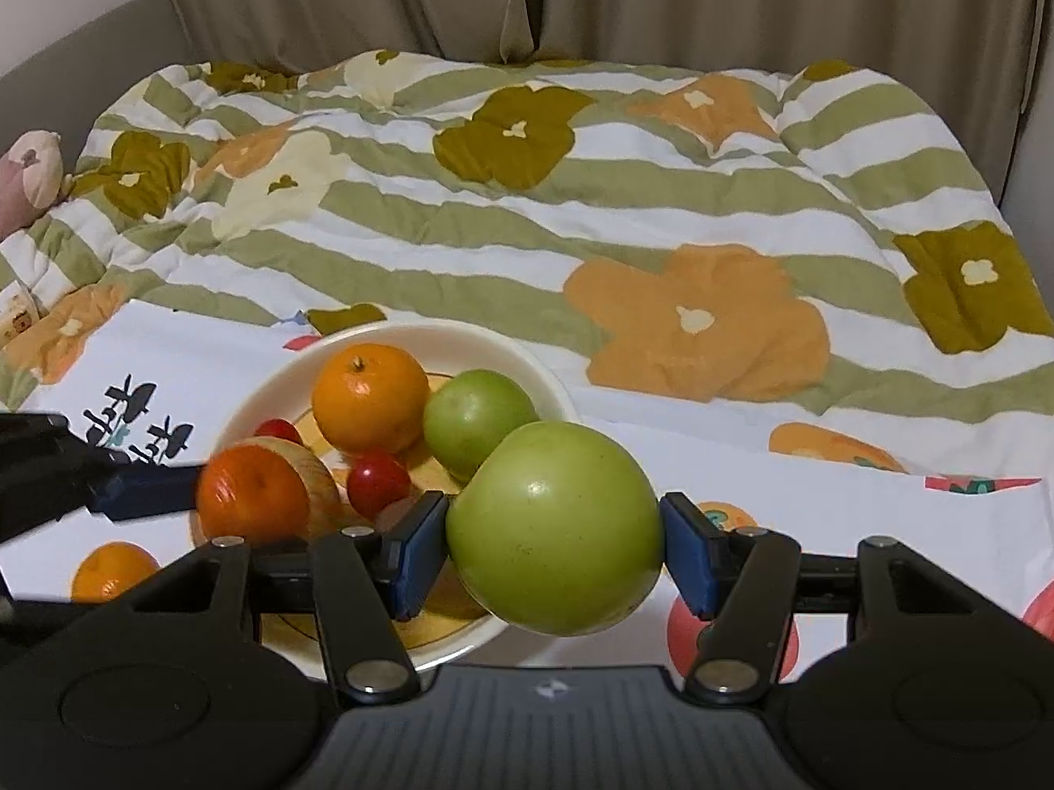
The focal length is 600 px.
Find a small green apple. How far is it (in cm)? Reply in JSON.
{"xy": [556, 536], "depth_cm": 11.5}
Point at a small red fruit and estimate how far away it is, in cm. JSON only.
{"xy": [379, 478], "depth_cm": 25.8}
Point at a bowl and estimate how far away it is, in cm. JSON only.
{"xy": [436, 352], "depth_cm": 32.9}
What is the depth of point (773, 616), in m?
0.070
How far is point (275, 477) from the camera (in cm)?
17.1
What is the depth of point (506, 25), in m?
1.024
